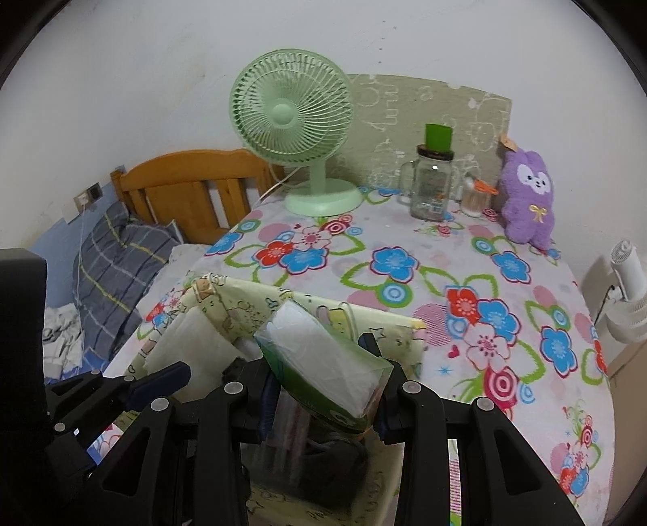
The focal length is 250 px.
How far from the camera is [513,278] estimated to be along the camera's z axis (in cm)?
31.2

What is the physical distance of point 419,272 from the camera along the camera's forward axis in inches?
13.39

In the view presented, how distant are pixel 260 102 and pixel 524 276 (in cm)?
50.9

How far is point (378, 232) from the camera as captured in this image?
0.421 m

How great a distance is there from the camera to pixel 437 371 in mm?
225

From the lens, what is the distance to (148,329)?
0.939 ft

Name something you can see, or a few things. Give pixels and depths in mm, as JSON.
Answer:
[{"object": "green-and-white tissue pack", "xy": [323, 360], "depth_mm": 80}, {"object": "cotton-swab pot", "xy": [473, 202], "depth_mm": 440}, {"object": "purple plush", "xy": [525, 198], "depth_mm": 346}, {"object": "green fan", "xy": [290, 117], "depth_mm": 318}, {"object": "box", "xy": [242, 299], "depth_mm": 211}, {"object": "green lid", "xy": [438, 138], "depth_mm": 349}]

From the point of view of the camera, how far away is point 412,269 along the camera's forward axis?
1.127 ft

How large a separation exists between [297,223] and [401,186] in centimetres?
28.0

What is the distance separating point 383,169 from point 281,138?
0.292 meters

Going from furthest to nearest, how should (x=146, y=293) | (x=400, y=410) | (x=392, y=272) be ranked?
(x=146, y=293) > (x=392, y=272) > (x=400, y=410)

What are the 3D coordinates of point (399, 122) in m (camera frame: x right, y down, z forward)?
(0.174, -0.344, 0.457)

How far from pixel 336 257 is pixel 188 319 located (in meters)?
0.248

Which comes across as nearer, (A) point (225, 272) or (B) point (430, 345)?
(B) point (430, 345)

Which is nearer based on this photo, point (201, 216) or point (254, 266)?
point (254, 266)

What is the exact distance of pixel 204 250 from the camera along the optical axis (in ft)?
1.831

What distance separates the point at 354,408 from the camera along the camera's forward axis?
2.70 inches

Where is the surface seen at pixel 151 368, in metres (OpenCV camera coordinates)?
(-0.126, 0.068, 0.145)
